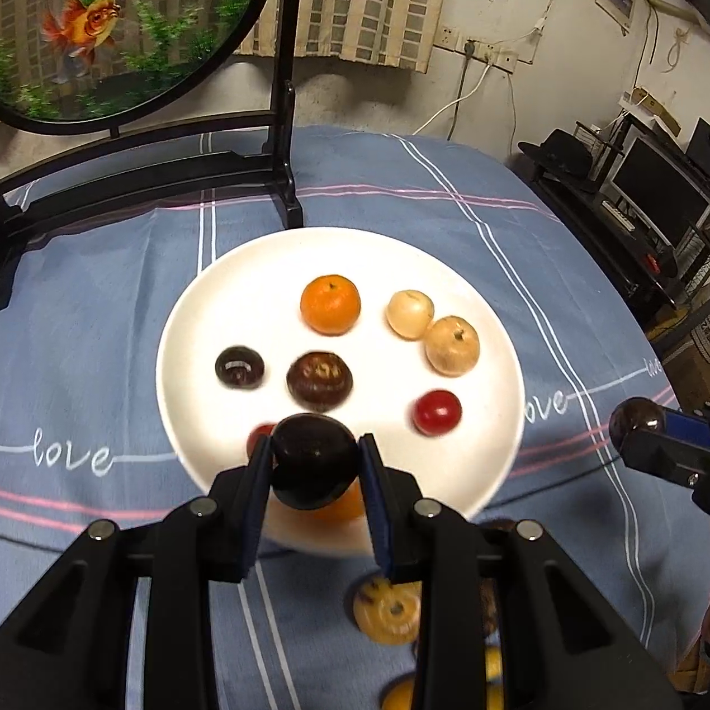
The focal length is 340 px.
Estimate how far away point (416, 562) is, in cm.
6.4
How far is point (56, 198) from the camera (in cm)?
26.8
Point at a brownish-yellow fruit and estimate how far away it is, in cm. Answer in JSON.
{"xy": [451, 341], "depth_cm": 23.3}
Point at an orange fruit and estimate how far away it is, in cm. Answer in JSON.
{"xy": [330, 298], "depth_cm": 23.9}
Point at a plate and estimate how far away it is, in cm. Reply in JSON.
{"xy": [244, 301], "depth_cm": 26.3}
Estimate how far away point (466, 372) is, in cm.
23.7
